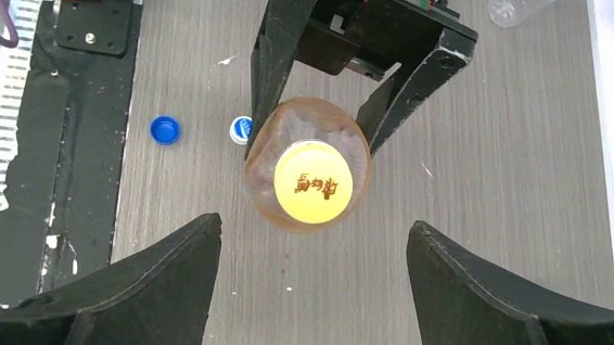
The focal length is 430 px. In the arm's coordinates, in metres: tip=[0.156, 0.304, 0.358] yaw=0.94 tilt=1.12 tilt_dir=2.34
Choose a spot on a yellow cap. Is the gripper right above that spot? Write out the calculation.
Yellow cap: pixel (314, 186)
Where the gripper would land: (302, 229)
Gap right in the picture ~ 0.002 m
Gap up in the picture ~ 0.015 m
Picture right, in the arm's axes = (cos(yaw), sin(yaw)) = (cos(0.94), sin(0.94)) = (0.590, 0.808)
Picture up, in the arm's axes = (-sin(yaw), cos(yaw)) = (-0.808, 0.590)
Move = gap right * picture right + gap up * picture up = 0.002 * (0.590, 0.808) + 0.015 * (-0.808, 0.590) = (-0.011, 0.010) m
Goal = tip + move = (0.156, 0.304) + (-0.011, 0.010) = (0.145, 0.314) m
Length of the move = sqrt((-0.011)**2 + 0.010**2) = 0.015 m
Lined up (within 0.02 m)? 0.015 < 0.02, so yes
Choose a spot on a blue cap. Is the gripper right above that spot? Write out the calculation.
Blue cap: pixel (164, 129)
Where the gripper would land: (302, 229)
Gap right in the picture ~ -0.063 m
Gap up in the picture ~ 0.134 m
Picture right, in the arm's axes = (cos(yaw), sin(yaw)) = (cos(0.94), sin(0.94)) = (0.590, 0.808)
Picture up, in the arm's axes = (-sin(yaw), cos(yaw)) = (-0.808, 0.590)
Move = gap right * picture right + gap up * picture up = -0.063 * (0.590, 0.808) + 0.134 * (-0.808, 0.590) = (-0.145, 0.028) m
Goal = tip + move = (0.156, 0.304) + (-0.145, 0.028) = (0.011, 0.332) m
Length of the move = sqrt((-0.145)**2 + 0.028**2) = 0.148 m
Lined up (within 0.02 m)? 0.148 >= 0.02, so no
